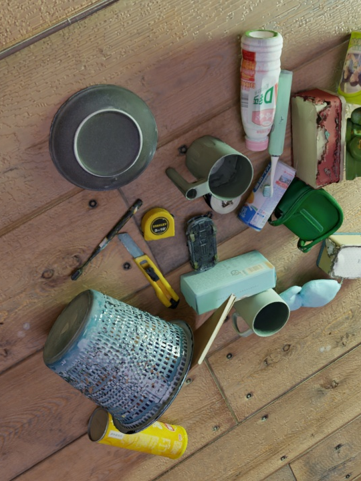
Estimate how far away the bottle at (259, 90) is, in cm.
103.3
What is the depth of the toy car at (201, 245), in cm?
114.6
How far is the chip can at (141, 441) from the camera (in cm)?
128.1
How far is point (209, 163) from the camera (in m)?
0.994
